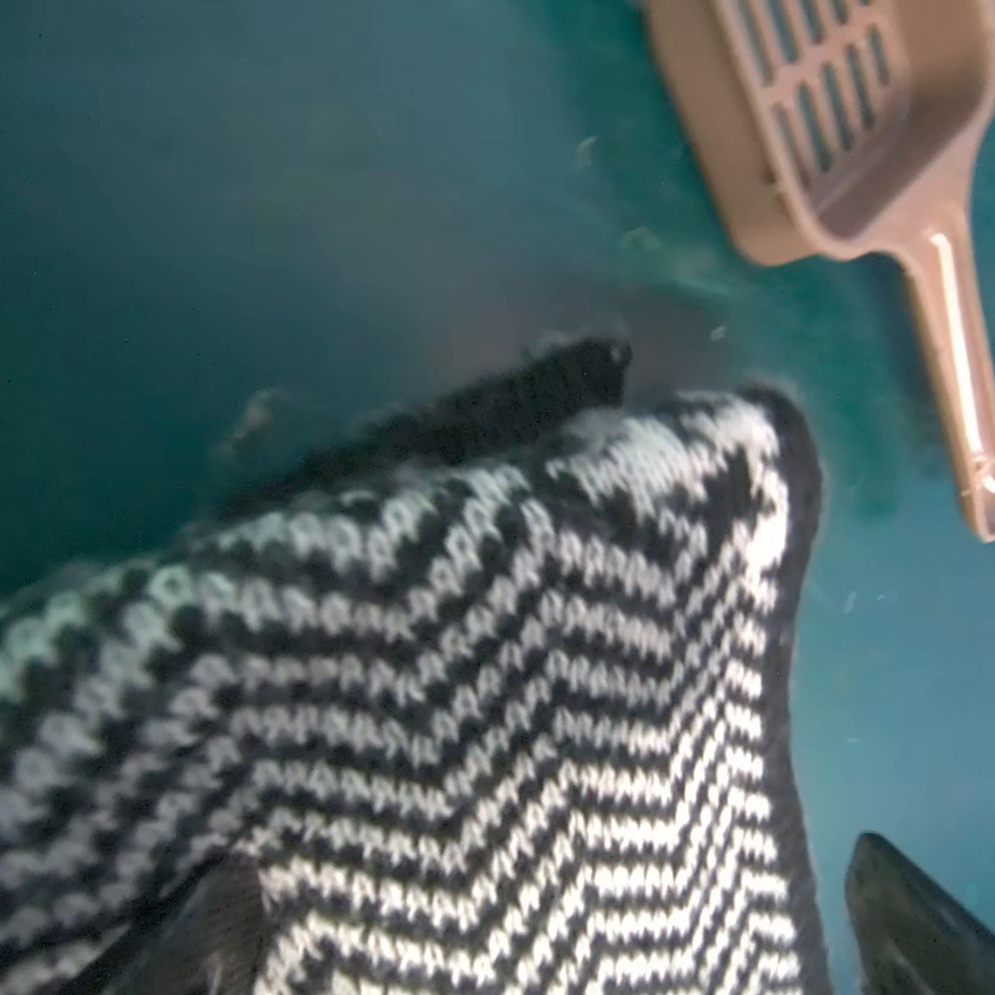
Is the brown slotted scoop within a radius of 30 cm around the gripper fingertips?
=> Yes.
